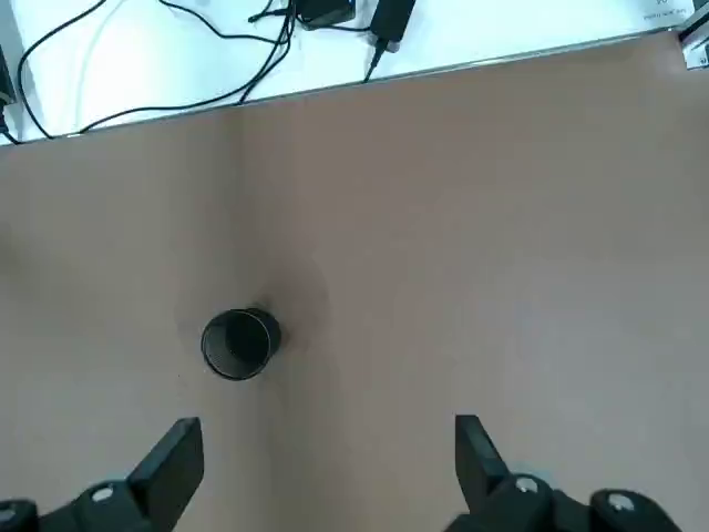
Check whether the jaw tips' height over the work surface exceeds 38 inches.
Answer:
No
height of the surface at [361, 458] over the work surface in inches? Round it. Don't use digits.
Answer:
Zero inches
